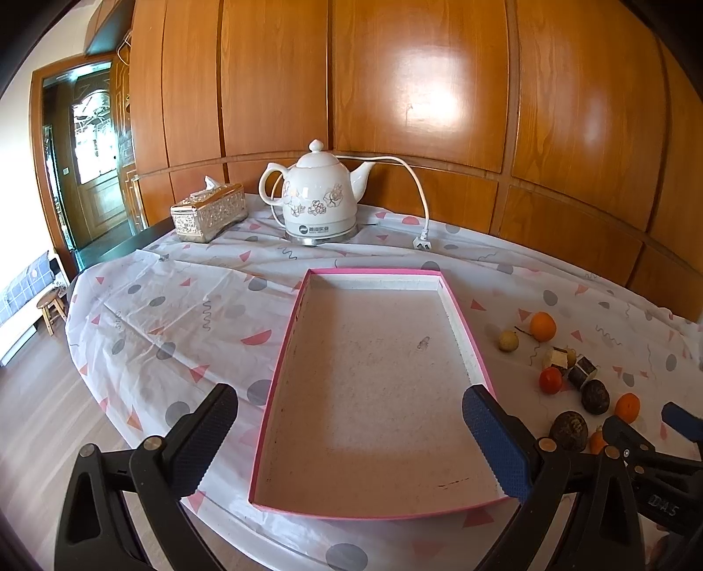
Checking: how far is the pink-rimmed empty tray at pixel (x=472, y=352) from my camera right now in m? Approximately 0.246 m.
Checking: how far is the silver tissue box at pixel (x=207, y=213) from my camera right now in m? Approximately 0.520 m.
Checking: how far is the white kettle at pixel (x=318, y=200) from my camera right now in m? Approximately 0.449 m.
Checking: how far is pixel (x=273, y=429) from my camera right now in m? Approximately 0.198 m.
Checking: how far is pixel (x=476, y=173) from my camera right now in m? Approximately 0.451 m.
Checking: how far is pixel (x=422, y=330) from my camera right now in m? Approximately 0.306 m.
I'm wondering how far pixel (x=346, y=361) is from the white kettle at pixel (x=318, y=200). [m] Approximately 0.306 m.
